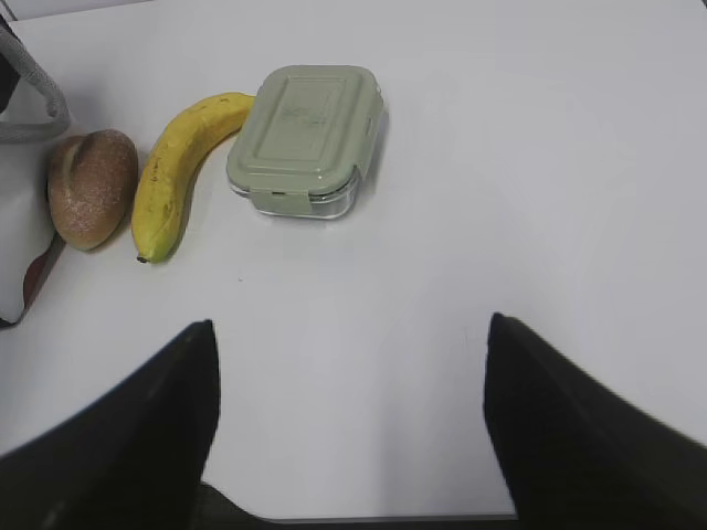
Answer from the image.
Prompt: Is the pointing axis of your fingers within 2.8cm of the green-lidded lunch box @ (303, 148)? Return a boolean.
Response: False

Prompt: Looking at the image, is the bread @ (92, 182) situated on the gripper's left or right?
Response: Left.

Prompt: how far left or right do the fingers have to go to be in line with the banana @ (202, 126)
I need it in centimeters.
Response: Left 12.6cm.

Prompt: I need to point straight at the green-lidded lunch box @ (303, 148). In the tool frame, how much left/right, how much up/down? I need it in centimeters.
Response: Left 3.0cm, down 3.0cm.

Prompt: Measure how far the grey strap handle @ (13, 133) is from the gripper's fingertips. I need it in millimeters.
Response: Approximately 386mm.

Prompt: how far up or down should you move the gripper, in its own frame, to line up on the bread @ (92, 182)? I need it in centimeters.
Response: Down 6.1cm.

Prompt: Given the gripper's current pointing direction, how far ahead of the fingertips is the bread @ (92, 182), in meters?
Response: Approximately 0.320m.

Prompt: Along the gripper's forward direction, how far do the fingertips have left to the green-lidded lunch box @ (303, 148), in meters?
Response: Approximately 0.304m.

